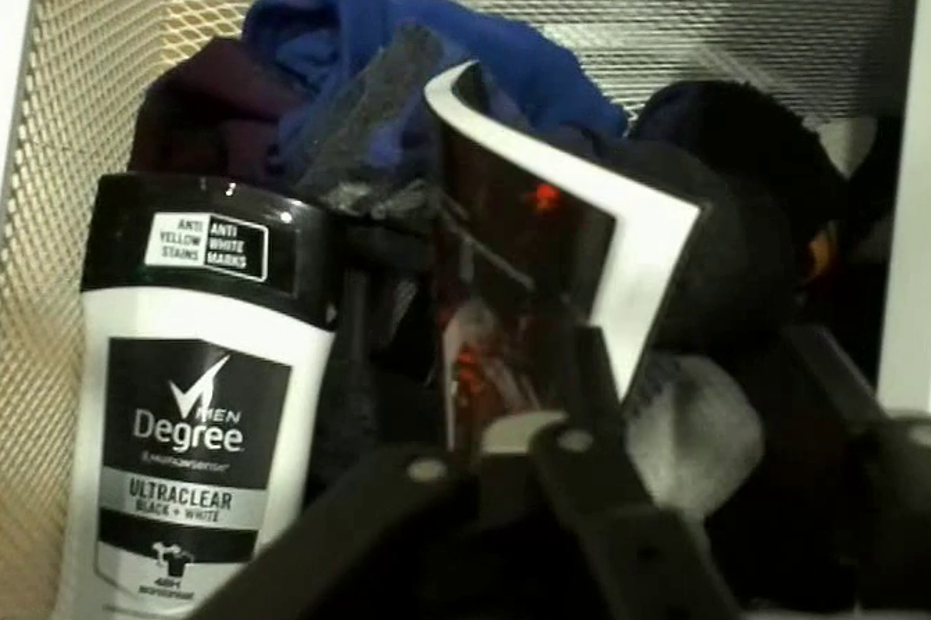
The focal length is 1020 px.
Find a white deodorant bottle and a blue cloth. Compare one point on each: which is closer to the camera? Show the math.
White deodorant bottle: at (210, 269), depth ~ 26.0 cm
Blue cloth: at (321, 27), depth ~ 31.4 cm
Compare the depths: 26.0 < 31.4
Closer: white deodorant bottle
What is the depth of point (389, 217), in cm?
28.7
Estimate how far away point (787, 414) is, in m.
0.167
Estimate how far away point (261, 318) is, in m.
0.264
